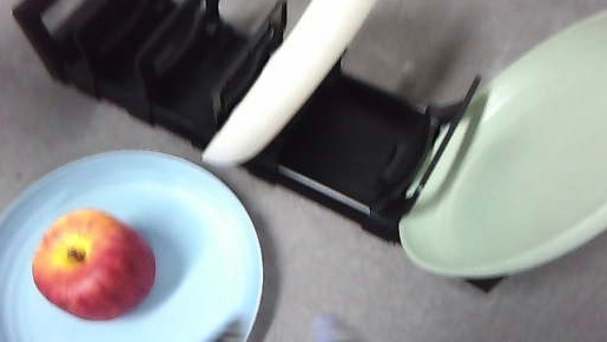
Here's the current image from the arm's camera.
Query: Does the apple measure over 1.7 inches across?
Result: yep
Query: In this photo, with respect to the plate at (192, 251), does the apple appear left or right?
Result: left
